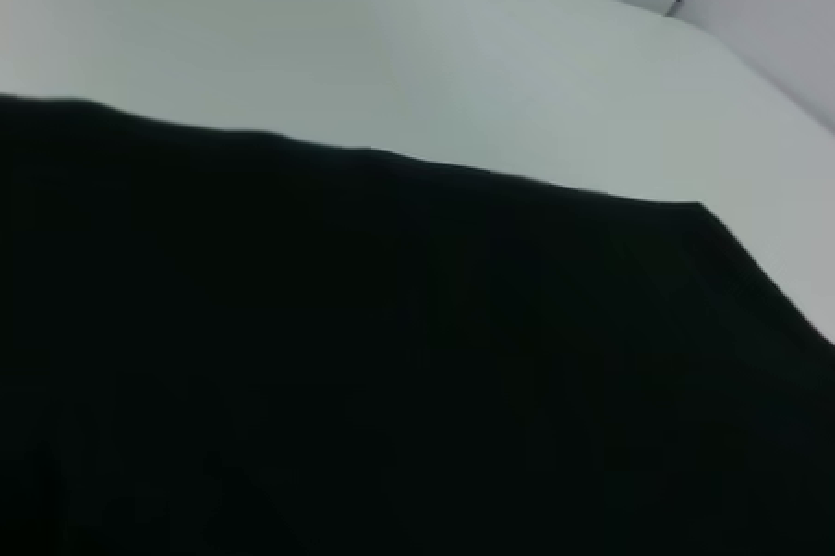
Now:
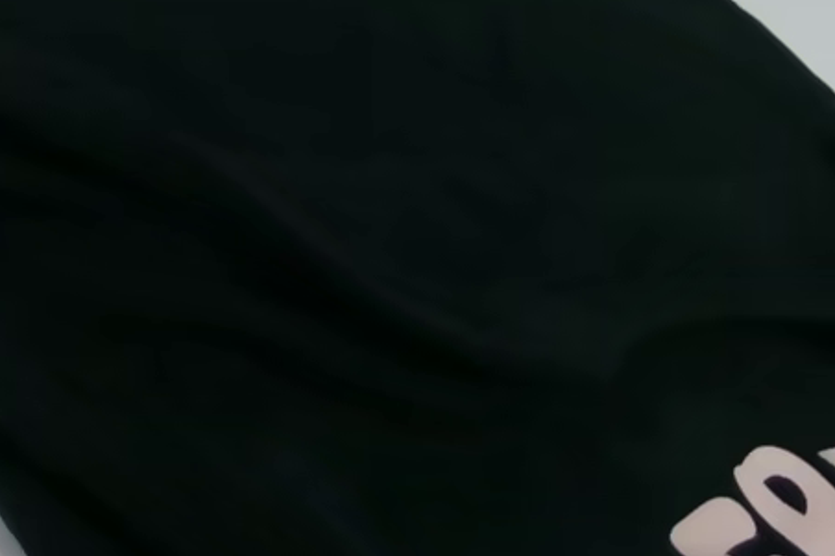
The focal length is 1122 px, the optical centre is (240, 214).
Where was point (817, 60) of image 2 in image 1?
out of view
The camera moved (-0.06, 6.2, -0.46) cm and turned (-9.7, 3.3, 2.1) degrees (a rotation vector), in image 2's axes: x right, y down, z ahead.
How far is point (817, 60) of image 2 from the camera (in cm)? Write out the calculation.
Same point in image 1: out of view, so can't triangulate
Depth ≈ 62.5 cm
